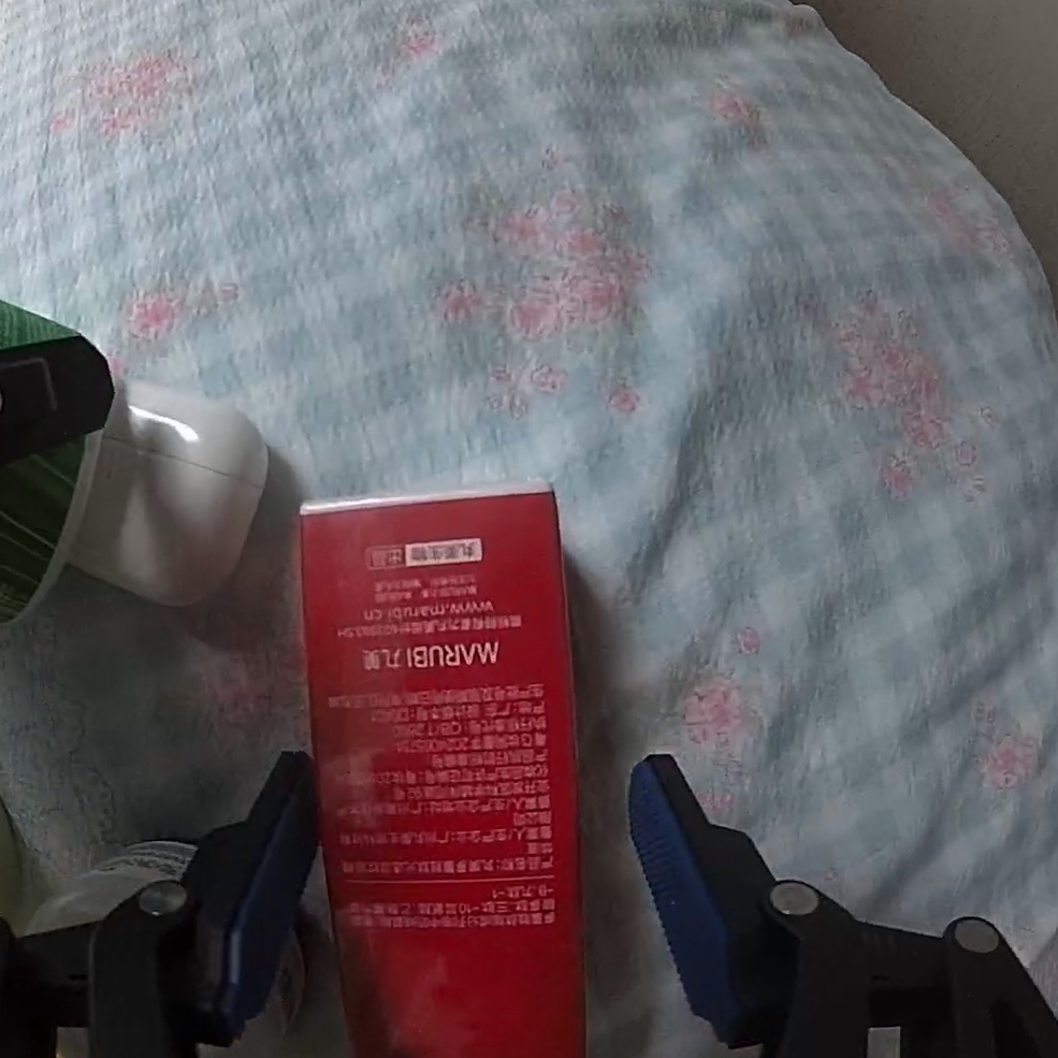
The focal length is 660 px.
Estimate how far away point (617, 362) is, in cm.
13.6
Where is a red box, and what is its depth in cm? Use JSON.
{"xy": [450, 782], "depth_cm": 9.5}
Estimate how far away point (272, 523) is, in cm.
13.5
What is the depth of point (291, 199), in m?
0.14
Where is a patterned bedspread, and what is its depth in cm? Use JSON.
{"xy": [685, 296], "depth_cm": 13.6}
